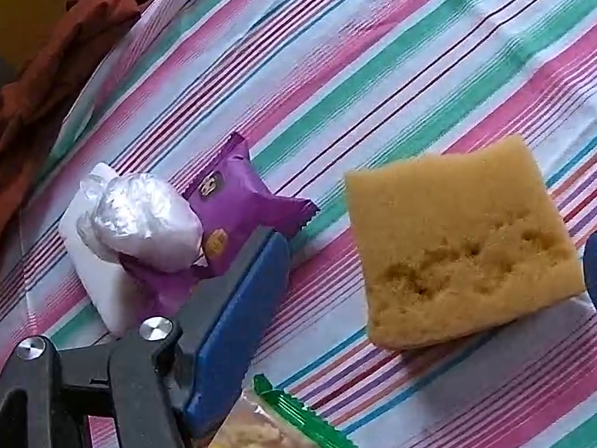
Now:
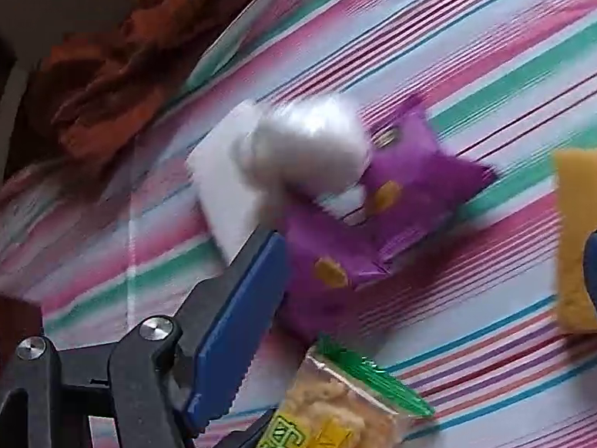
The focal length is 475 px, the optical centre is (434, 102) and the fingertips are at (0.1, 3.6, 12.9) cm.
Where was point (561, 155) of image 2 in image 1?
[353, 179]
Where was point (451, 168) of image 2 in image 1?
[271, 206]
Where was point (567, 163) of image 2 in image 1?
[357, 187]
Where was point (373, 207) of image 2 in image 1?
[208, 256]
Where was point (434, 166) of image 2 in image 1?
[255, 207]
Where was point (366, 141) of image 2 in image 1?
[187, 197]
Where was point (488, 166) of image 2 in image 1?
[307, 198]
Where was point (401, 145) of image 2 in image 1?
[224, 190]
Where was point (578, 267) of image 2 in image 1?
[380, 286]
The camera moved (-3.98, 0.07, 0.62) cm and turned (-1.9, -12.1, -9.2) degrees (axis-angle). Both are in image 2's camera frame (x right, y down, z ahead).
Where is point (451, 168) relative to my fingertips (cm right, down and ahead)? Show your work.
Match in image 1: (271, 206)
Lens distortion: too large to triangulate
Depth ≈ 18.2 cm
Right of the camera = (x - centre x) × depth / focal length = (451 - 434) × 18.2 / 475 = 0.7 cm
Down from the camera = (y - centre y) × depth / focal length = (168 - 102) × 18.2 / 475 = 2.5 cm
From the fingertips = (right, down, depth) - fingertips = (0.7, 2.5, 18.2) - (0.1, 3.6, 12.9) = (0.6, -1.1, 5.3) cm
Between the fingers? no
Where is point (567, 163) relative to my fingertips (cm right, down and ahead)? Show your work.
Match in image 1: (357, 187)
Lens distortion: small
Without the rotation = (357, 187) rotated by (1.9, 12.1, 9.2) degrees = (447, 165)
Shift in x = 447 - 567 = -120 px
Pixels from centre = 447 - 434 = 13 px
Depth = (focal length × move right - pixels from centre × move ahead) / shift = (475 × (-3.98) - 13 × 0.62) / (-120) = (-1890.5 - 8.06) / (-120) = -1898.56 / (-120) = 15.8 cm
Right of the camera ≈ 4.6 cm
Down from the camera ≈ 2.1 cm
From the fingertips = (right, down, depth) - fingertips = (4.6, 2.1, 15.8) - (0.1, 3.6, 12.9) = (4.5, -1.5, 2.9) cm
Between the fingers? no
